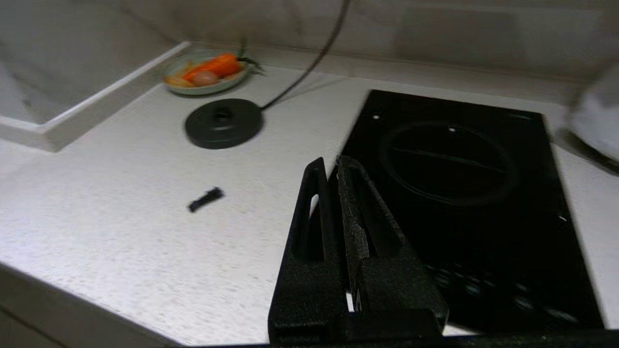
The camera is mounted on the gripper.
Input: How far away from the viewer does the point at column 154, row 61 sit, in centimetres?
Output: The depth is 69.0 centimetres.
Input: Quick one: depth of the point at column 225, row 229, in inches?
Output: It's roughly 15.6 inches from the lens.
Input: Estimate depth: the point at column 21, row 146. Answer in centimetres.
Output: Roughly 54.3 centimetres from the viewpoint.
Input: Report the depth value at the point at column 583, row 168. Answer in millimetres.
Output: Maybe 447 millimetres.
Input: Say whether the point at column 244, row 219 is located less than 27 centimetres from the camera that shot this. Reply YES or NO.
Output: NO
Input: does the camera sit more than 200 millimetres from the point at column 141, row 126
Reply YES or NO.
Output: YES
